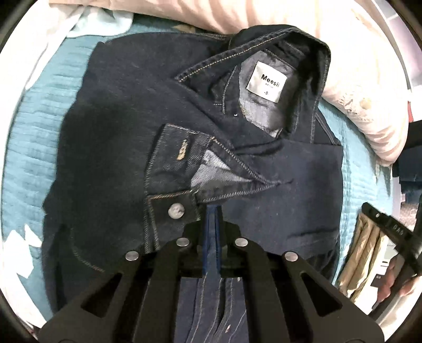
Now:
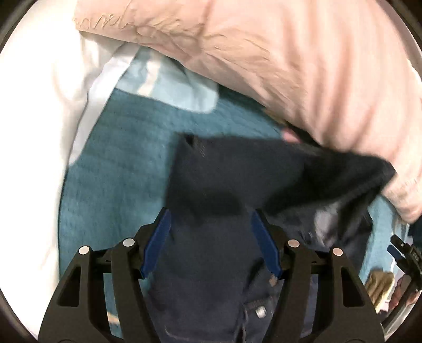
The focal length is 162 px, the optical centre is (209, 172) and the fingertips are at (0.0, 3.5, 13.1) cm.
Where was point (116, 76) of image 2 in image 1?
[67, 28]
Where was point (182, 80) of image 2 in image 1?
[110, 20]
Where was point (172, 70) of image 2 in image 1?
[103, 16]
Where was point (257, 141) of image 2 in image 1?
[155, 33]
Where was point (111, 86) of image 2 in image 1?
[63, 35]
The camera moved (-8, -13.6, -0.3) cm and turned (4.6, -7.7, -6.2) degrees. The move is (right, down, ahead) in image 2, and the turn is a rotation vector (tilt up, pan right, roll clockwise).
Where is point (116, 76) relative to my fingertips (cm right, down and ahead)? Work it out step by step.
In image 1: (67, 28)
Lens distortion: too large to triangulate
Depth: about 14.7 cm
Right of the camera: about -11.4 cm
Down from the camera: about -11.6 cm
Offset = (right, down, depth) - fingertips = (-11.4, -11.6, 14.7) - (0.0, 3.5, 13.1) = (-11.4, -15.1, 1.6) cm
Between the fingers? no
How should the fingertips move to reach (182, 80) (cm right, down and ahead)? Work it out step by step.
In image 1: (110, 20)
Lens distortion: too large to triangulate
Depth: about 17.4 cm
Right of the camera: about -3.4 cm
Down from the camera: about -11.3 cm
Offset = (right, down, depth) - fingertips = (-3.4, -11.3, 17.4) - (0.0, 3.5, 13.1) = (-3.4, -14.8, 4.3) cm
Between the fingers? no
